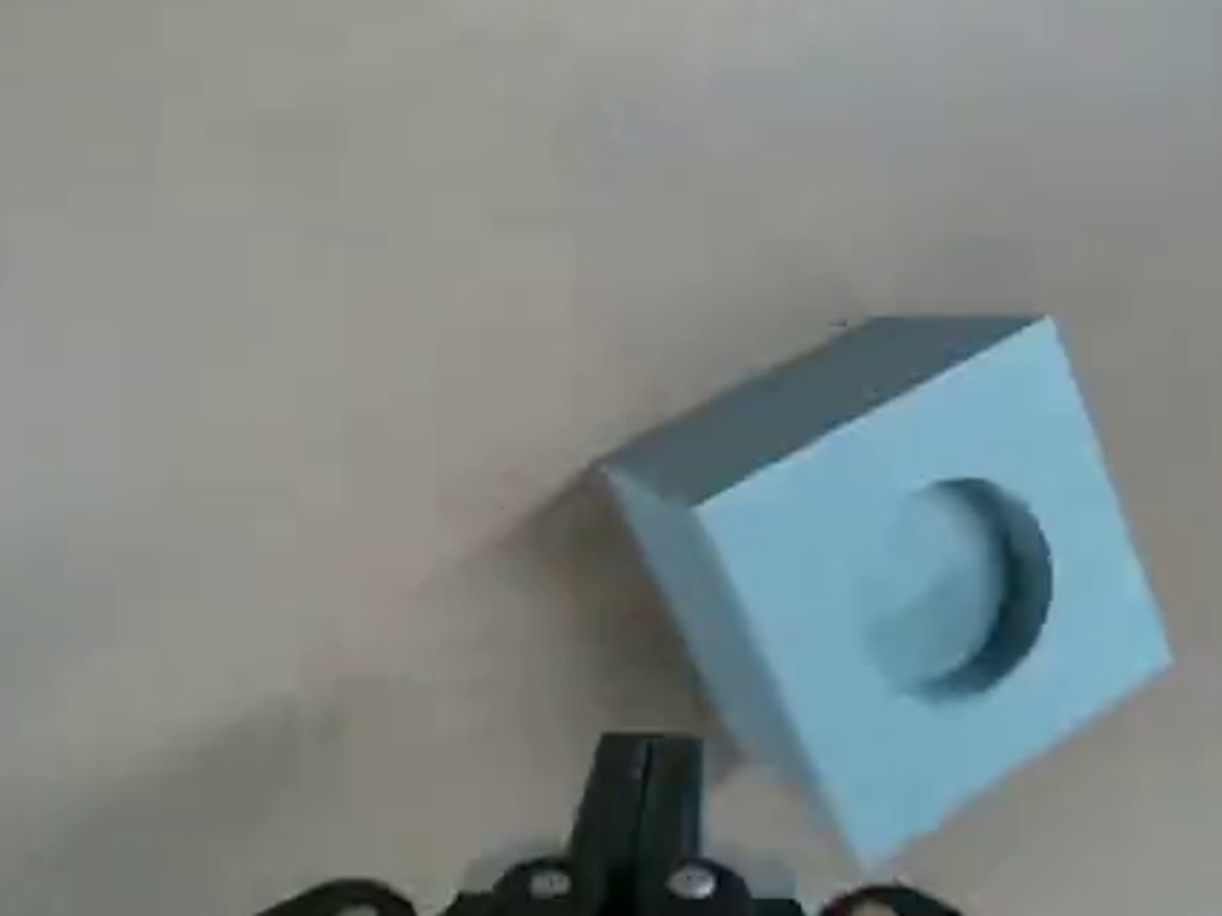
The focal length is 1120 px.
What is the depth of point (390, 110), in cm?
27.4
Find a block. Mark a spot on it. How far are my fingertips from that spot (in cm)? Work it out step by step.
Where the fingertips would meet: at (656, 794), depth ≈ 15.6 cm
Block: at (885, 533), depth ≈ 24.8 cm
Forward = object depth - fingertip depth = 24.8 - 15.6 = 9.2 cm
Right of the fingertips ≈ 4.6 cm
Down from the fingertips ≈ -2.8 cm
Straight-line distance = sqrt(forward^2 + right^2 + down^2) = sqrt(9.2^2 + 4.6^2 + (-2.8)^2) = 10.7 cm
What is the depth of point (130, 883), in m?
0.277
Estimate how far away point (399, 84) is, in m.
0.274
